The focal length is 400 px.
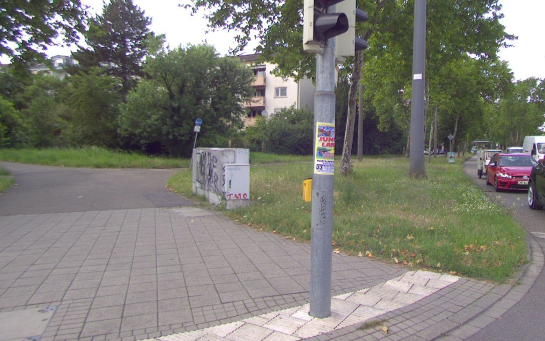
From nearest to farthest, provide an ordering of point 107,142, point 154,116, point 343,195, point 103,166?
point 343,195 < point 103,166 < point 154,116 < point 107,142

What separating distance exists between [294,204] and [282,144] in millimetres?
32409

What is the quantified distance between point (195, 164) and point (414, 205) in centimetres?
655

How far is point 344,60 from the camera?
3.79 meters

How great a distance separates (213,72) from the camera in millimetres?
30475

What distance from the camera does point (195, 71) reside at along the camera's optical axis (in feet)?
100

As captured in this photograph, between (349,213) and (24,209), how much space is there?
7.64 m

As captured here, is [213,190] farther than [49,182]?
No

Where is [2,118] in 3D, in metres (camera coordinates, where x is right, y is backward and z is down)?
(-24.88, -39.20, -4.70)

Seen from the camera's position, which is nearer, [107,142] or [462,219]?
[462,219]

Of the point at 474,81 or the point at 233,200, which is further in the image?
the point at 474,81

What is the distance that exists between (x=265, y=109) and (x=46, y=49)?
41.5 m

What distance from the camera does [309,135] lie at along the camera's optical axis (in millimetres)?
43254

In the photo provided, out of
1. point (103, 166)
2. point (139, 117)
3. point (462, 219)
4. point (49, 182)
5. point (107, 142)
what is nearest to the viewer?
point (462, 219)

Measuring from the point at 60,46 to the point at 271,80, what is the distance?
41.6 metres

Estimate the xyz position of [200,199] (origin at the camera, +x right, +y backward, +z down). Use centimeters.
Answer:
(-198, -1139, 75)

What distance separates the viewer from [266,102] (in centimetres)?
5484

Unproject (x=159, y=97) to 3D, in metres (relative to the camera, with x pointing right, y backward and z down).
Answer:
(-7.74, -28.46, -4.86)

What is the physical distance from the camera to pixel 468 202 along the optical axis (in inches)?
322

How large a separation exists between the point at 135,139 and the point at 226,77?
878 cm

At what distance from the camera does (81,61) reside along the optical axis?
40.2m

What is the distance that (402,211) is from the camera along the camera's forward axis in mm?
8170

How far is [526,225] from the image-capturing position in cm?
792
